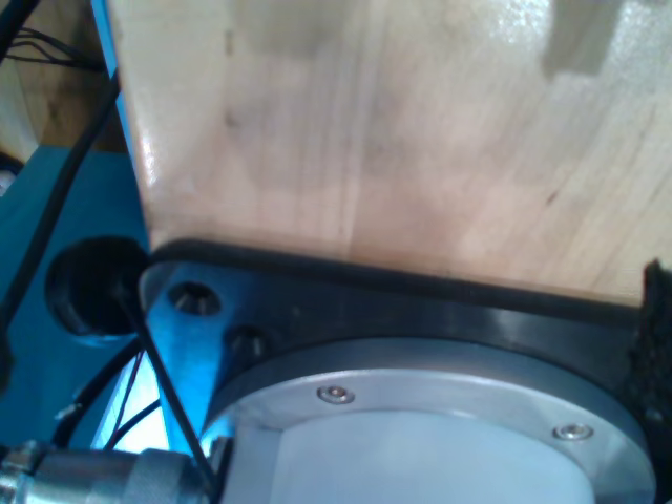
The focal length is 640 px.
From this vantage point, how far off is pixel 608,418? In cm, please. 14.2 cm
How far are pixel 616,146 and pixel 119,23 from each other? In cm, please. 8.3 cm
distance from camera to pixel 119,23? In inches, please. 4.0 in
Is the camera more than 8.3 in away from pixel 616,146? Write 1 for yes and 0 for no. 0
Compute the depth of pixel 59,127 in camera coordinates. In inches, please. 47.6 in
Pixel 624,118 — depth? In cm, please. 10.3 cm
